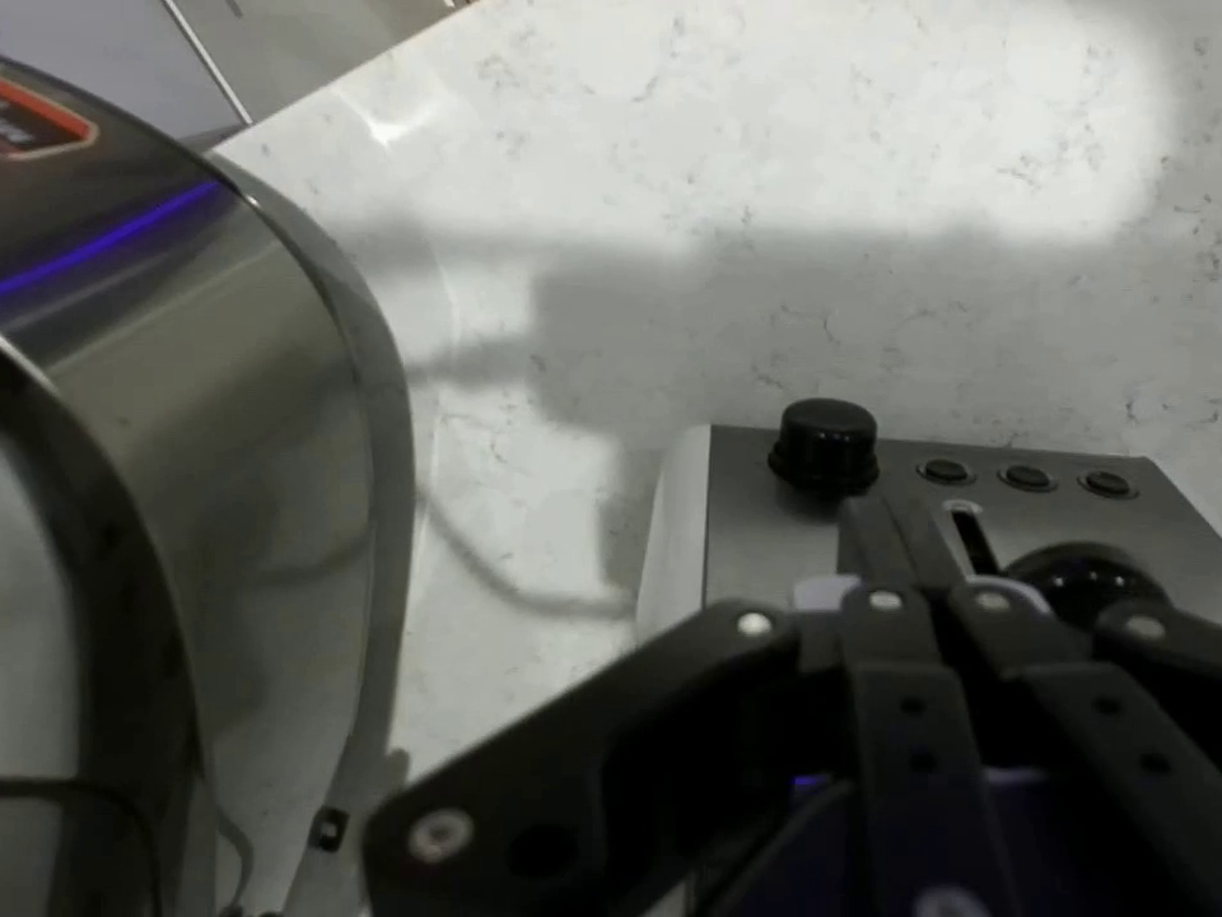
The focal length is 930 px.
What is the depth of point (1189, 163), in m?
0.263
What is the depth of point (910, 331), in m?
0.286
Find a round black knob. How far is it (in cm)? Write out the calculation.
Location: (820, 460)
Edges: (774, 447), (873, 447)
Size in the image = 873 - 774 = 99 px
Physical size: about 2.6 cm
Depth = focal length * physical size / size in the image = 930 * 2.6 / 99 = 24.4 cm
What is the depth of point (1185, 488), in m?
0.305
